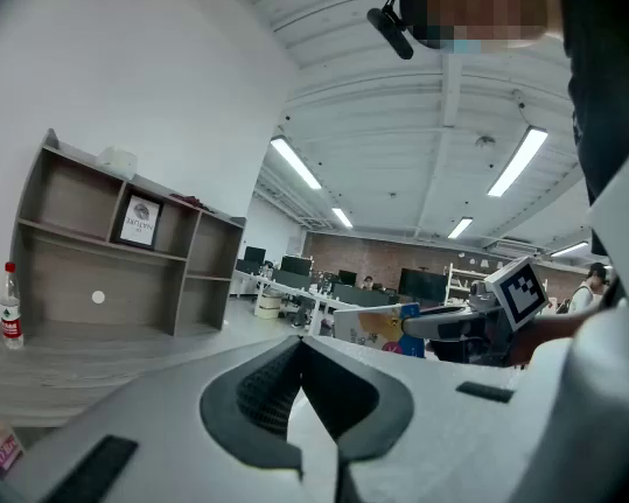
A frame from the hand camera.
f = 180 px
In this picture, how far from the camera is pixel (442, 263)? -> 426.5 cm or so.
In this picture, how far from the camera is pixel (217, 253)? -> 86.3 cm or so.
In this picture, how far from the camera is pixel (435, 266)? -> 431.1 cm or so.
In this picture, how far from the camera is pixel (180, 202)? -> 54.2 cm or so.
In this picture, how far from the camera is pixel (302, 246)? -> 560.4 cm or so.
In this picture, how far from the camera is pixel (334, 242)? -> 535.4 cm or so.
